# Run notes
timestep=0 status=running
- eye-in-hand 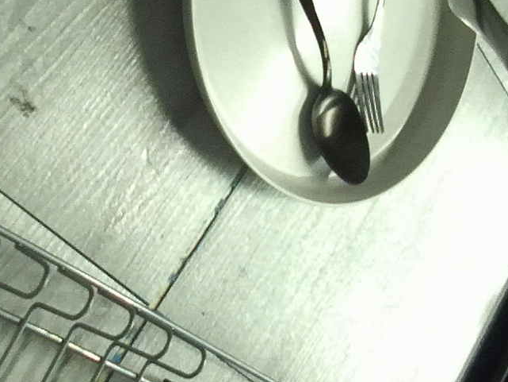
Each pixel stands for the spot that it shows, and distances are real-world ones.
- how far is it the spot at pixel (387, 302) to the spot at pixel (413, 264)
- 37 millimeters
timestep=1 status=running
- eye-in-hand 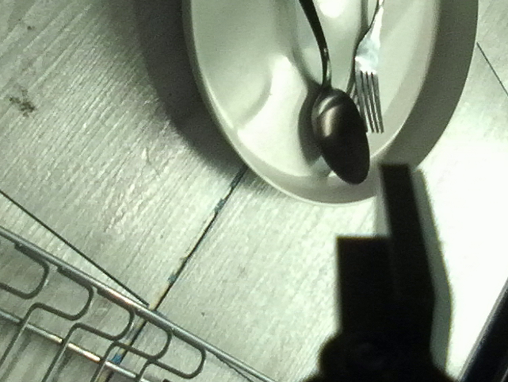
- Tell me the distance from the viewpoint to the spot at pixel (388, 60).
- 592 millimeters
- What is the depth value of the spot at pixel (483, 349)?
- 733 millimeters
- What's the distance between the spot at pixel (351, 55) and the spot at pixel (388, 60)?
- 36 millimeters
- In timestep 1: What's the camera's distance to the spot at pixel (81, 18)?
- 447 millimeters
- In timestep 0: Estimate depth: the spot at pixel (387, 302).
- 637 millimeters
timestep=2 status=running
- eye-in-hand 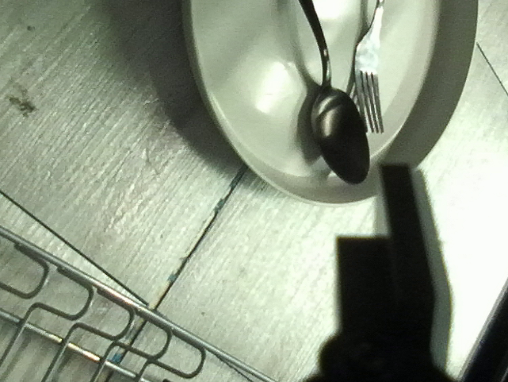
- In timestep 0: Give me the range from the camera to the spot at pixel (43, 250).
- 445 millimeters
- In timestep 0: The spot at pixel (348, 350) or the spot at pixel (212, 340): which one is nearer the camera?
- The spot at pixel (212, 340)
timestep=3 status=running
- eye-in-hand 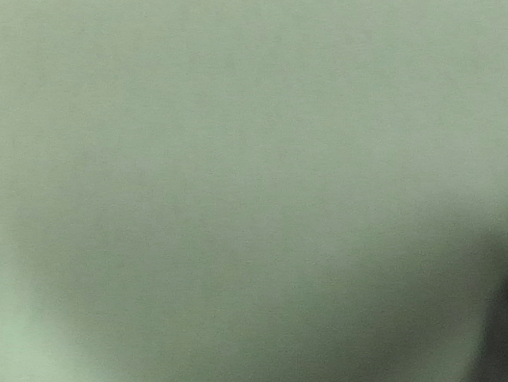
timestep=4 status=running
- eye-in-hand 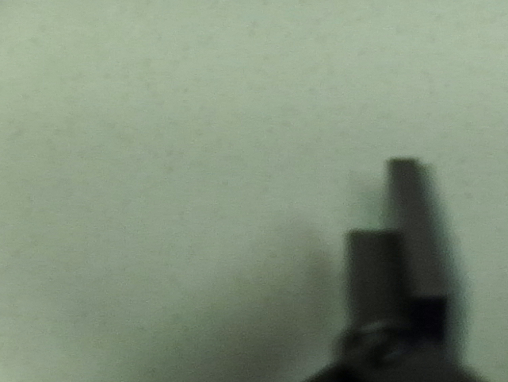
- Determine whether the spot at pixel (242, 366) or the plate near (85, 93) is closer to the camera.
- The plate near (85, 93)
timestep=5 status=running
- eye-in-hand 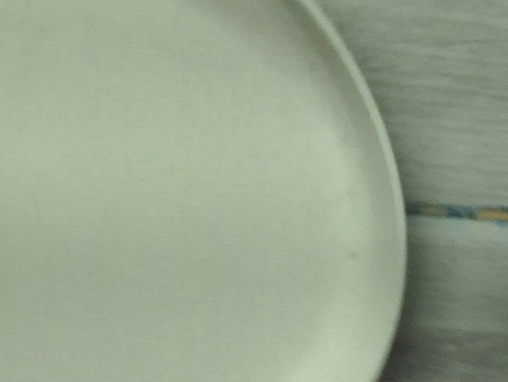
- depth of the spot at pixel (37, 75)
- 269 millimeters
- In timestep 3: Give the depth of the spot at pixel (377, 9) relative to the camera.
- 145 millimeters
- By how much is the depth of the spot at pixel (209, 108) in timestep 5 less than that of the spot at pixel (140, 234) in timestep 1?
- 215 millimeters
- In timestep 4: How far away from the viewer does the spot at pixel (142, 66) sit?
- 153 millimeters
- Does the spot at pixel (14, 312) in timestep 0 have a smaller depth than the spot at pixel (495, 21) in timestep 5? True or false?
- False
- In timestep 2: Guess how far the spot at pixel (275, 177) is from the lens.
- 525 millimeters
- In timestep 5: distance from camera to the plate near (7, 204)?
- 291 millimeters
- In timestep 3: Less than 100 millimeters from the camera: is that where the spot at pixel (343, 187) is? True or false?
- False
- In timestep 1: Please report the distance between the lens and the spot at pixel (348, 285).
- 124 millimeters
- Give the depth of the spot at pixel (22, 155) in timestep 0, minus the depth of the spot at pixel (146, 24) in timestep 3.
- 288 millimeters
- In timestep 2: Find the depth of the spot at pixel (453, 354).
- 702 millimeters
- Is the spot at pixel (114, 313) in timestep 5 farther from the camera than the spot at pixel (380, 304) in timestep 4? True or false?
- True
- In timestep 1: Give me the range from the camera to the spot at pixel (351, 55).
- 570 millimeters
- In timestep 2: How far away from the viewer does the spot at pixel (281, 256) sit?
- 560 millimeters
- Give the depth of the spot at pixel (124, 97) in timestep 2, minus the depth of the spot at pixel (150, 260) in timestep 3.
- 294 millimeters
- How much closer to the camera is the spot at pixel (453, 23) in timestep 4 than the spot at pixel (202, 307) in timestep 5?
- 165 millimeters
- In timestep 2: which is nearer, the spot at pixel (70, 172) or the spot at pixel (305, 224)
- The spot at pixel (70, 172)
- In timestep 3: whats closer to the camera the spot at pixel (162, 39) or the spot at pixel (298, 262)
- The spot at pixel (162, 39)
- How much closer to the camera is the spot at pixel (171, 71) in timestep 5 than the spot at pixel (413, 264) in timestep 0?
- 383 millimeters
